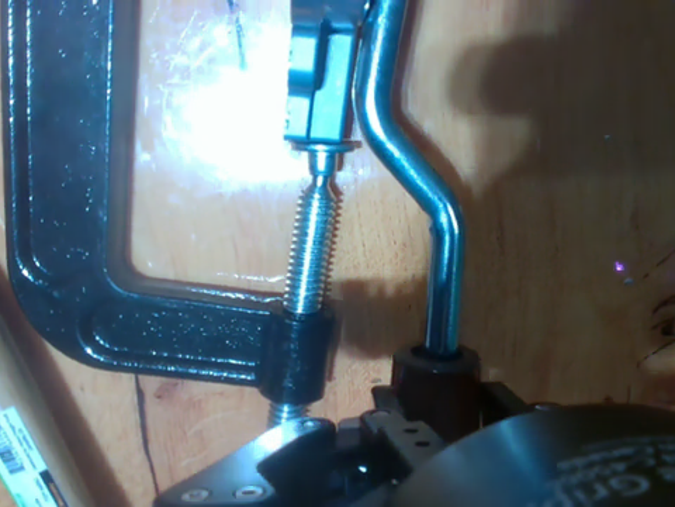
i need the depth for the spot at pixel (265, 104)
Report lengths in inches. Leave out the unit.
9.9

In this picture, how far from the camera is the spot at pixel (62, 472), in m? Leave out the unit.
0.266

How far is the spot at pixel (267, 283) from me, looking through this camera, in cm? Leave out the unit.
27.0

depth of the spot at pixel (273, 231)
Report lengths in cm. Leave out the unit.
26.4

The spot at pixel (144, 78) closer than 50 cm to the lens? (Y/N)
Y

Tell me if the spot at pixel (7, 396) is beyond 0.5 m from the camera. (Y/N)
N

